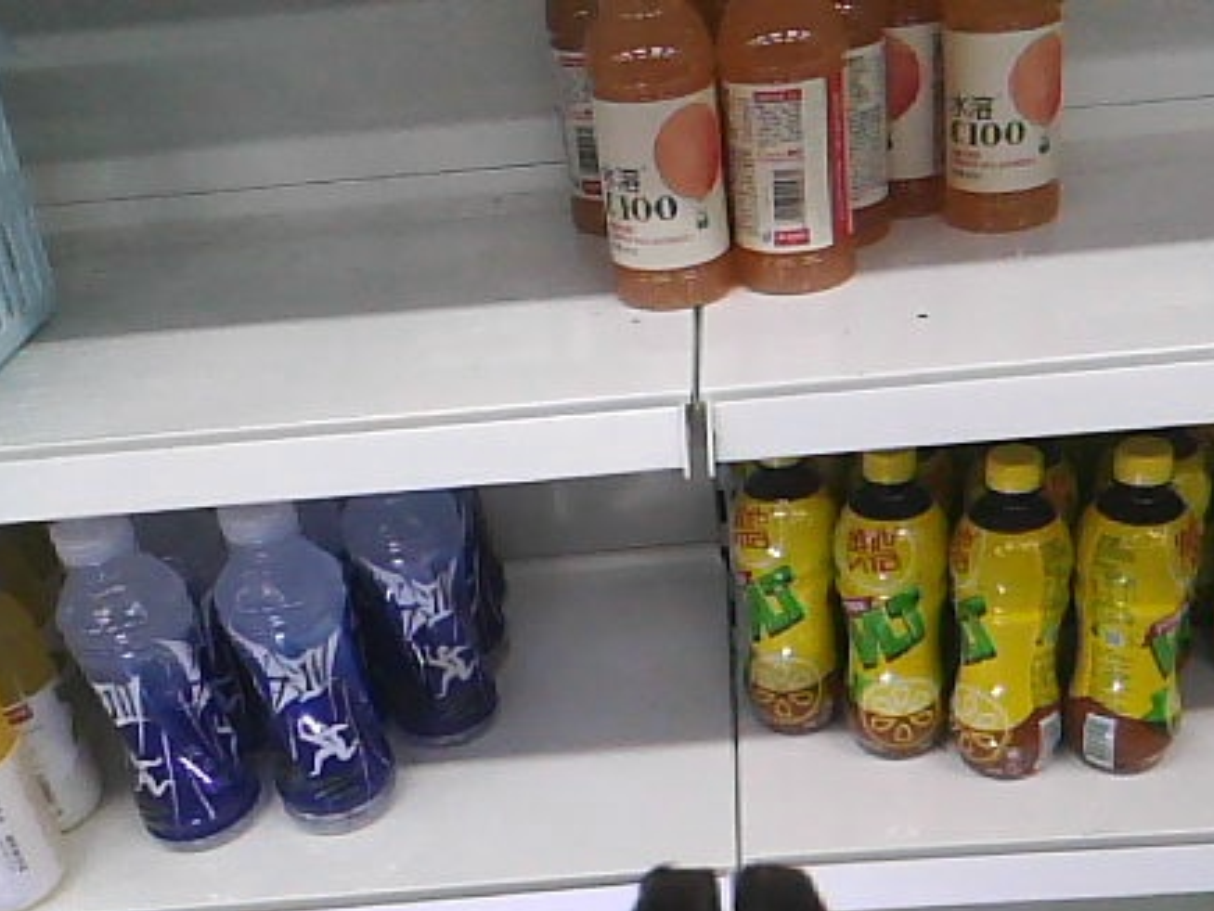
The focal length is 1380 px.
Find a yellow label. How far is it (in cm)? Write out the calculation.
Location: (1134, 569)
Opposite edges: (1078, 615), (1181, 621)
Span in the image = √((1181 - 1078)² + (621 - 615)²) = 103 px
True span ≈ 5.5 cm
Distance = focal length · true span / span in the image = 1380 · 5.5 / 103 = 73.7 cm
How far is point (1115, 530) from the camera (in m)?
0.743
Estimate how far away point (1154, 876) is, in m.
0.778
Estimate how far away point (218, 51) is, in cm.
86.6
